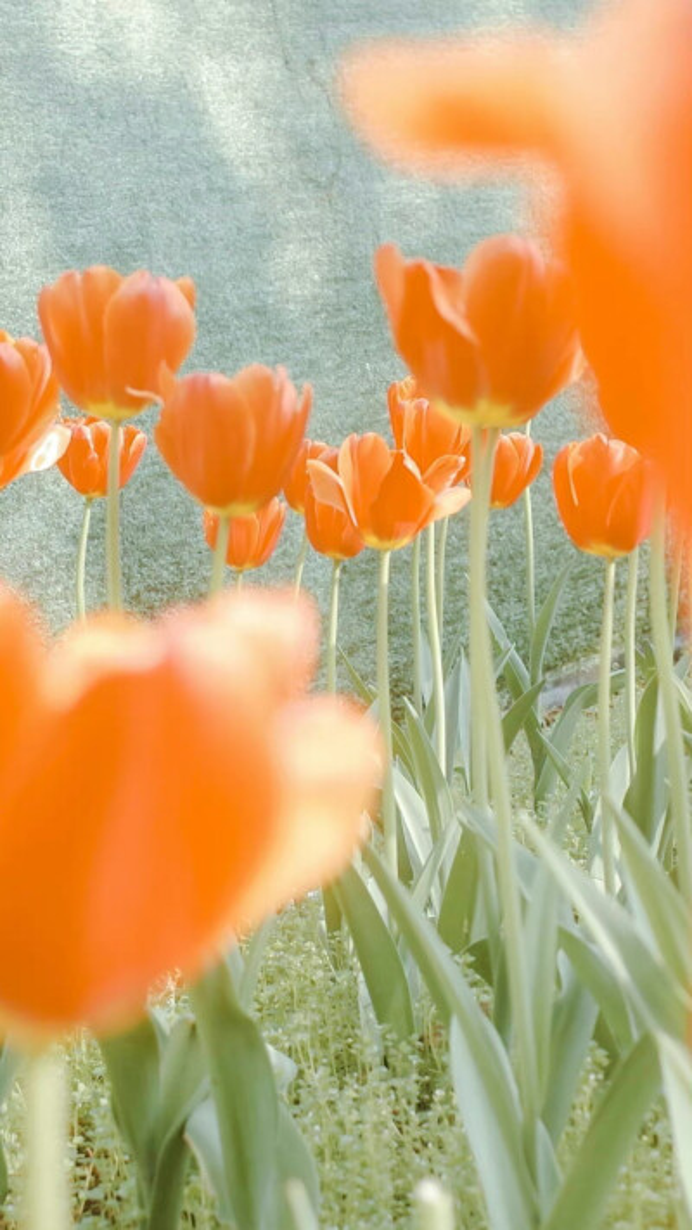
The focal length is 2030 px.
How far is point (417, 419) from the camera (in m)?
1.018
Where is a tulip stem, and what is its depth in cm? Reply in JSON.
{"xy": [500, 781], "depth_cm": 70.6}
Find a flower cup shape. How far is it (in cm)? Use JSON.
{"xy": [483, 329], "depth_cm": 68.2}
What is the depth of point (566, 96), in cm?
38.7
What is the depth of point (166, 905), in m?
0.389
